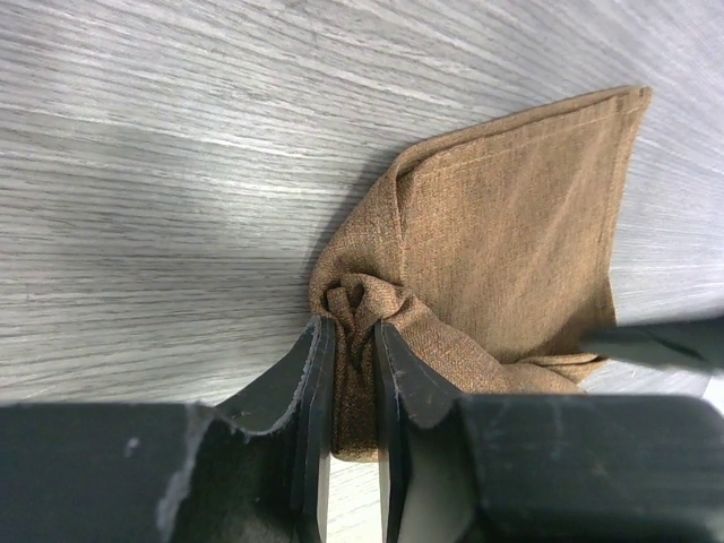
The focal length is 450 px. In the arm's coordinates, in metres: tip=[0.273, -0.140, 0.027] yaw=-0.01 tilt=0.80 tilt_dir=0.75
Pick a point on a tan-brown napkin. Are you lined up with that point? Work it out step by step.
Tan-brown napkin: at (476, 246)
Where the gripper would land if lowered straight down: (353, 328)
Error right in the image ≈ 0.080 m
Error up in the image ≈ 0.011 m
Image right, in the arm's axes = (cos(yaw), sin(yaw)) = (cos(-0.01), sin(-0.01)) = (1.000, -0.010)
Image up, in the arm's axes = (-sin(yaw), cos(yaw)) = (0.010, 1.000)
Move = error right × image right + error up × image up = 0.080 × (1.000, -0.010) + 0.011 × (0.010, 1.000) = (0.080, 0.010) m
Target = tip + move = (0.273, -0.140) + (0.080, 0.010) = (0.353, -0.130) m
Length of the move = √(0.080² + 0.010²) = 0.081 m
Lined up (within 0.02 m)? 0.081 ≥ 0.02, so no
